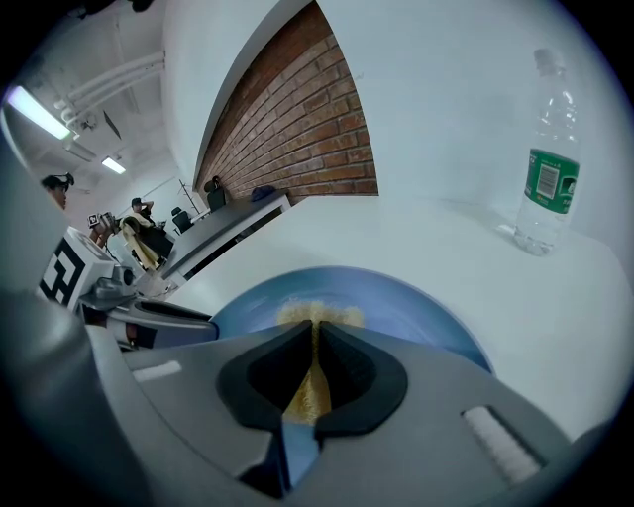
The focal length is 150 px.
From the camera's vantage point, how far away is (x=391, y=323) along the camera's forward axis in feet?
0.358

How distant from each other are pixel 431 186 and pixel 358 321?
0.939 feet

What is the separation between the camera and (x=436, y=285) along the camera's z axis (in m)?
0.130

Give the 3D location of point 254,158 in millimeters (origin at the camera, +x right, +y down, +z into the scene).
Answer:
(-444, -593, 918)

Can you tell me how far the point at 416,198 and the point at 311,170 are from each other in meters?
0.533

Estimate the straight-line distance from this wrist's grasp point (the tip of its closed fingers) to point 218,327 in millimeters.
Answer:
113

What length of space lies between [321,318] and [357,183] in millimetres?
567

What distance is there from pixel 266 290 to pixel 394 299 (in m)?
0.130

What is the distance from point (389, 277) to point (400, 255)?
0.068m

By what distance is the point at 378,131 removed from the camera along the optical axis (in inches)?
9.56

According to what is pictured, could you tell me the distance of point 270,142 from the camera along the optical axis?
0.716m

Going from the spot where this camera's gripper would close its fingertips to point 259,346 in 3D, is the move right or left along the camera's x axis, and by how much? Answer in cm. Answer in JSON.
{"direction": "left", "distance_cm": 2.2}

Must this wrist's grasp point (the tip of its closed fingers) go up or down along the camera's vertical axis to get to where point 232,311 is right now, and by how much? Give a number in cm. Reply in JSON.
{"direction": "down", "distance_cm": 2.2}

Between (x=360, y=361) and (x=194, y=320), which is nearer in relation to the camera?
(x=360, y=361)

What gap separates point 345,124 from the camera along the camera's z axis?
0.437 metres

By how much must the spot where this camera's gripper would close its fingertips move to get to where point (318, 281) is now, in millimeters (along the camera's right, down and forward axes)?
(8, -12, 51)

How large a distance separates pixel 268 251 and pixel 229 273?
0.312 feet

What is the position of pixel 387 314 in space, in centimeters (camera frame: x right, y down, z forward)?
(6.1, 6.1, 11.4)

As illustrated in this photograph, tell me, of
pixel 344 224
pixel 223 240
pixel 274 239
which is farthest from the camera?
pixel 223 240

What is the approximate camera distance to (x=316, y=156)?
0.607 metres

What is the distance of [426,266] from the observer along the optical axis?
152 millimetres

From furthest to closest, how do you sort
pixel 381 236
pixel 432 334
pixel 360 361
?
pixel 381 236 > pixel 432 334 > pixel 360 361

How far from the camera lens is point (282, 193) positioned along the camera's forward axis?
0.867 metres

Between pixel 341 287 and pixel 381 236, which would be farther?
pixel 381 236

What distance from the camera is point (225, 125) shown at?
87.7 centimetres

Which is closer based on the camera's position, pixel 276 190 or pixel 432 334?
pixel 432 334

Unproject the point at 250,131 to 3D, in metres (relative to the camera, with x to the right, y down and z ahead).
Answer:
(-0.424, -0.708, 0.760)
